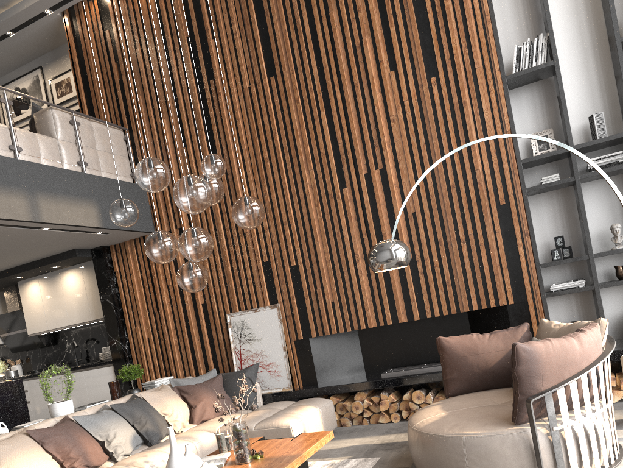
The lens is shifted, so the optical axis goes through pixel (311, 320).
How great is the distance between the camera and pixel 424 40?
5.26 meters

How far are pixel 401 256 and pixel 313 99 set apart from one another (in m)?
2.79

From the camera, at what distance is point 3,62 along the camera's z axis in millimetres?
7851

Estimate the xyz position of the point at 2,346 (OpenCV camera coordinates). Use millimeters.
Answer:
(-5086, 421, 8772)

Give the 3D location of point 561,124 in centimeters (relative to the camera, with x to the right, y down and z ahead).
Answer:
(248, -195, 528)

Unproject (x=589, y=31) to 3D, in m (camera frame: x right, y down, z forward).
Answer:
(2.67, -2.78, 5.12)

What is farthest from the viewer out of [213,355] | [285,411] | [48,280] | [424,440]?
[48,280]

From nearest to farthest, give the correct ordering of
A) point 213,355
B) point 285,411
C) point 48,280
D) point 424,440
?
point 424,440 < point 285,411 < point 213,355 < point 48,280

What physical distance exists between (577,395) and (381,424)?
262 centimetres

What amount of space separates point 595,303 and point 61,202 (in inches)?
215

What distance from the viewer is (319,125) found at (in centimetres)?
575

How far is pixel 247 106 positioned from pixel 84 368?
4.09m

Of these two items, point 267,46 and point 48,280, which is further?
point 48,280

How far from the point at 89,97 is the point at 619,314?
22.3 ft

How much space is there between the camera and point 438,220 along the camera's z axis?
533 cm

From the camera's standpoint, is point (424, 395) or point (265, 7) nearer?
point (424, 395)

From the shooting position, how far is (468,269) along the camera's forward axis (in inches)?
208

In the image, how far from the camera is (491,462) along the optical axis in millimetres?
3222

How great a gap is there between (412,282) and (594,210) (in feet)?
6.19

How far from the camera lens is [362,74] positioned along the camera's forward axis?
551 centimetres

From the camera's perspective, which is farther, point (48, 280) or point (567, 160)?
point (48, 280)

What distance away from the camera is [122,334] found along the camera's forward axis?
7.02 metres

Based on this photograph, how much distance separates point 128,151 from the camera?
6.66 meters
